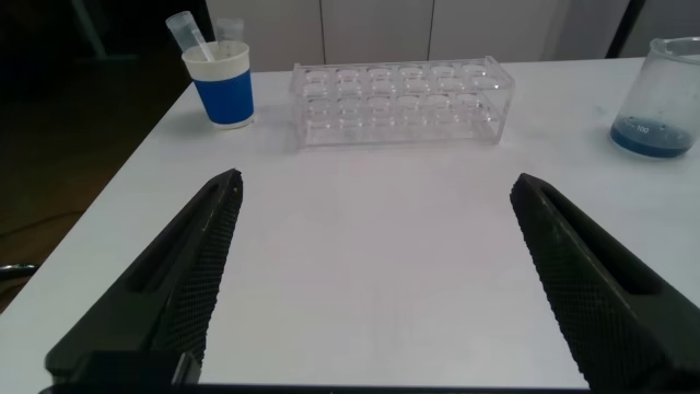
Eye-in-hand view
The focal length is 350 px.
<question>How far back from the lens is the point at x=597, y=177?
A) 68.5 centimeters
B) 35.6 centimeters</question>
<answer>B)</answer>
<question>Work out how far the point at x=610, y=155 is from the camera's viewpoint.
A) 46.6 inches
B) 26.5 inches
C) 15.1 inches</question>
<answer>C)</answer>
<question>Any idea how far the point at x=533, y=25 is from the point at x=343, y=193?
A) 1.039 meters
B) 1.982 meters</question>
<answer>A)</answer>
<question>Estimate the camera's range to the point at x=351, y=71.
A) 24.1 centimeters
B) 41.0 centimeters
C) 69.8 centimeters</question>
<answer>B)</answer>
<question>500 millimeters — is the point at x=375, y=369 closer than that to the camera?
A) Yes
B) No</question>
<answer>A)</answer>
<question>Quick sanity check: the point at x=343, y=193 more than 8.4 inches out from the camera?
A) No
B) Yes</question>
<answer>B)</answer>
